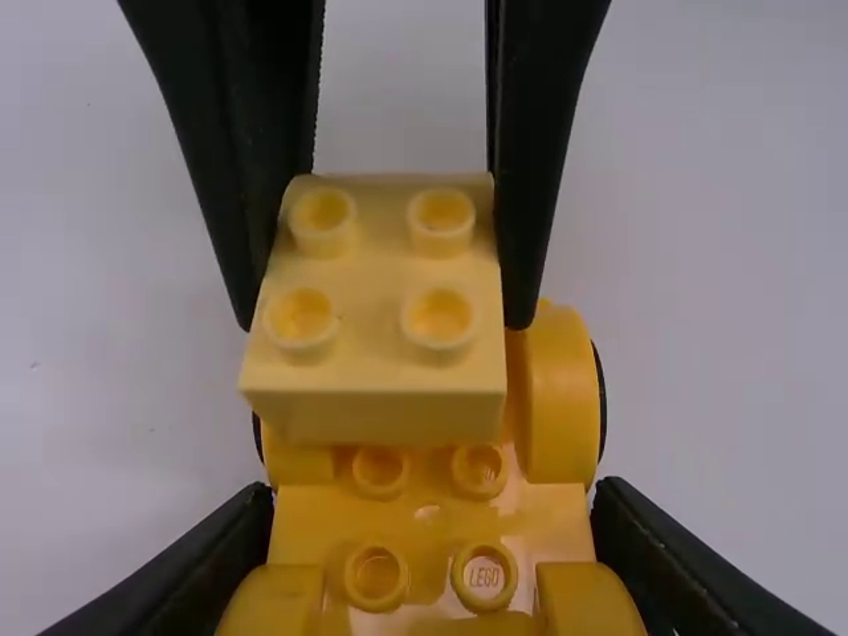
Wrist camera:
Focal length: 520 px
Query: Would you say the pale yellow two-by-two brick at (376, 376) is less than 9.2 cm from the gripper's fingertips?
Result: Yes
